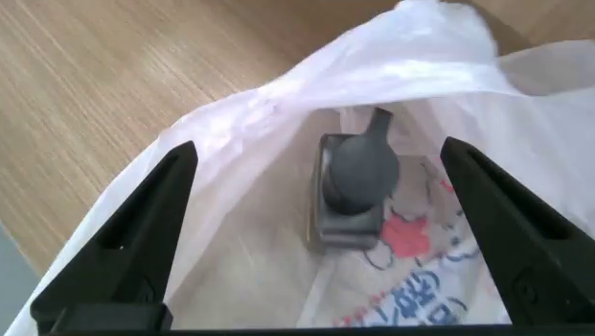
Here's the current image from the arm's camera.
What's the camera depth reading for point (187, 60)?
Seen from the camera, point (187, 60) lies at a depth of 23.4 cm.
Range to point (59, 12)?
The distance from the camera to point (59, 12) is 24.3 cm.
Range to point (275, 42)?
Along the camera's viewing axis, point (275, 42) is 24.0 cm out.
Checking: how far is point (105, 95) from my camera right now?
Point (105, 95) lies at roughly 22.4 cm from the camera.
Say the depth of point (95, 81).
In camera coordinates, point (95, 81) has a depth of 22.7 cm.
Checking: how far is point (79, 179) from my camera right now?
Seen from the camera, point (79, 179) lies at a depth of 20.6 cm.
